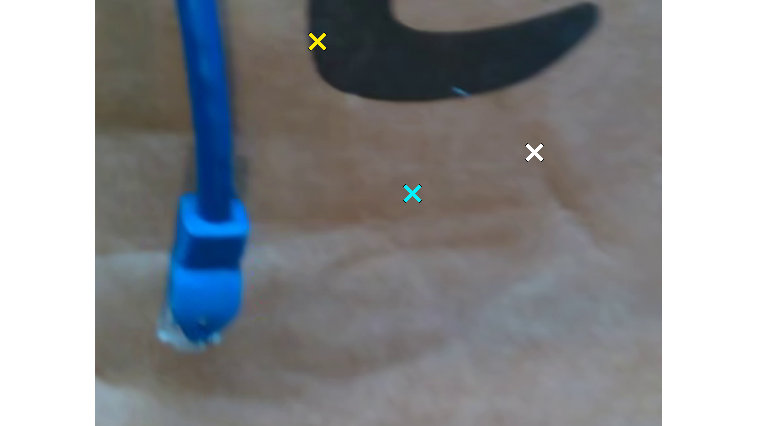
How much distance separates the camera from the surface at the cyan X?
Approx. 0.174m
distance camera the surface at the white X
Approx. 0.173m
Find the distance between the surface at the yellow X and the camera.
Approx. 0.160m
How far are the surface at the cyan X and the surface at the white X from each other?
Approx. 0.029m
